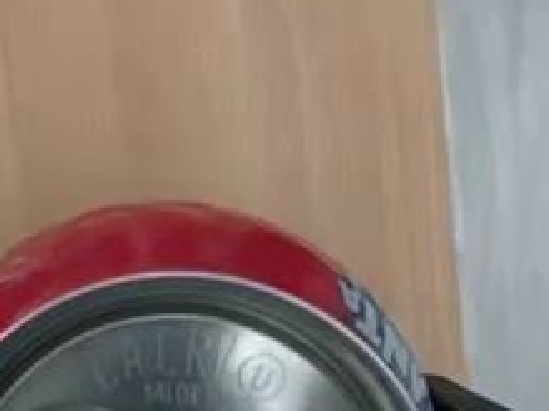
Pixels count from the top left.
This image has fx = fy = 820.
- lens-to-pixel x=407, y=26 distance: 21.2 cm
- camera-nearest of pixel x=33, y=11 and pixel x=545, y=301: pixel x=33, y=11
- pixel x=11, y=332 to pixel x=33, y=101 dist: 13.7 cm
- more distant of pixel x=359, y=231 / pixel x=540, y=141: pixel x=540, y=141
